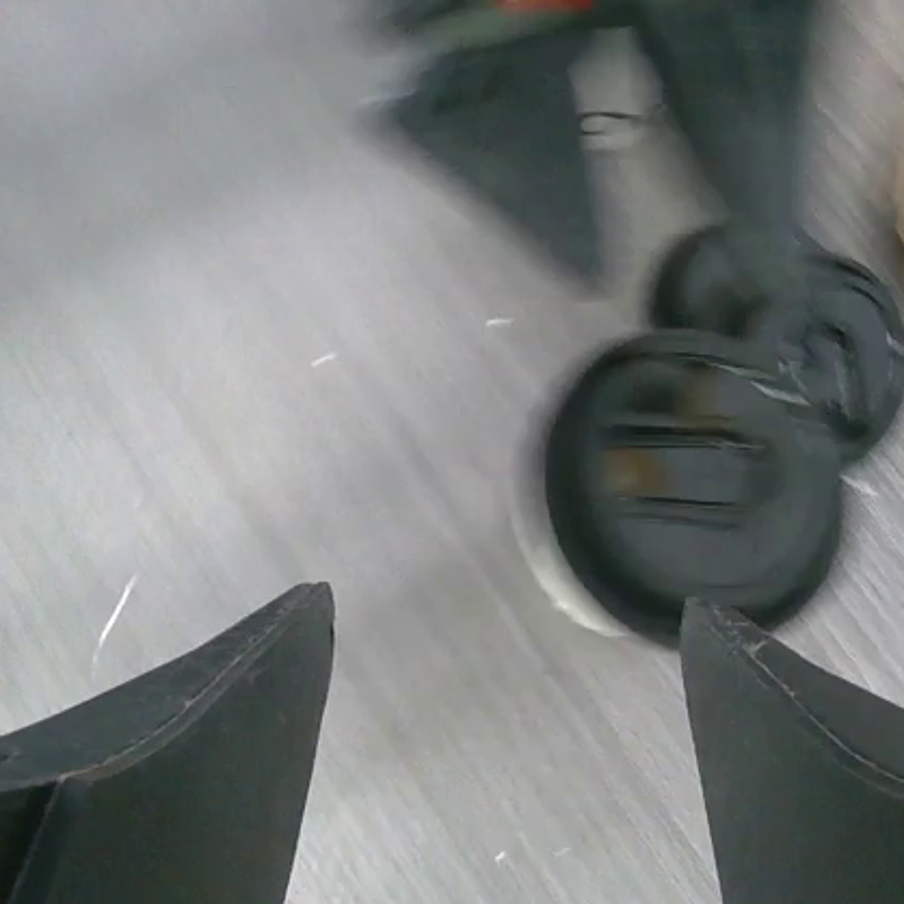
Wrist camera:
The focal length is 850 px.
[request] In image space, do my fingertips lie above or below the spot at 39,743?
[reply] above
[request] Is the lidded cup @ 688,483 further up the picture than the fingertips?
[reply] yes
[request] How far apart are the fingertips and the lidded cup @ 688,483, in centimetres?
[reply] 8.5
